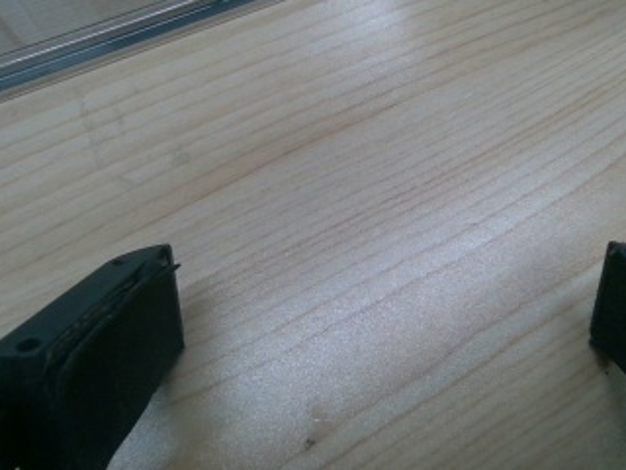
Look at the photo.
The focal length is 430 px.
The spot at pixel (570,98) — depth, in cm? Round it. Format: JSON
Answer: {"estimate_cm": 12}
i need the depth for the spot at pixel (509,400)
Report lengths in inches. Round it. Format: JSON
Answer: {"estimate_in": 3}
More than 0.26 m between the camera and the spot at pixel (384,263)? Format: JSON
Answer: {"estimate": false}
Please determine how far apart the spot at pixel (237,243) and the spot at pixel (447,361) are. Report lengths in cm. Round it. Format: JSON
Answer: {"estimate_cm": 6}
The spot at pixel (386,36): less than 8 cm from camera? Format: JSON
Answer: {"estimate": false}
